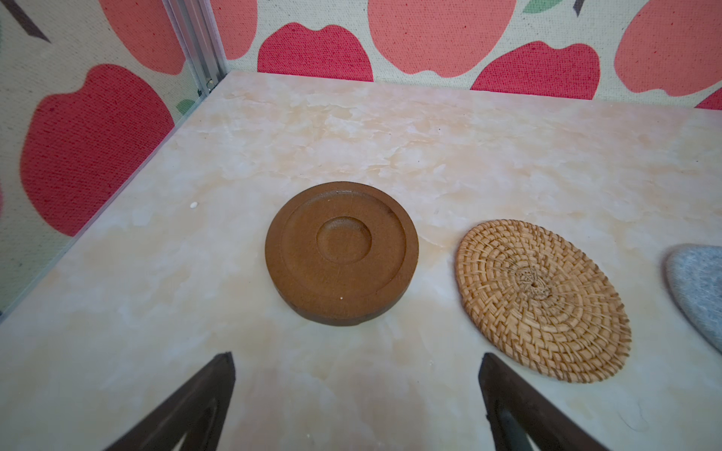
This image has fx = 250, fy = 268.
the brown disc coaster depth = 18 cm
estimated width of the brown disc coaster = 11 cm
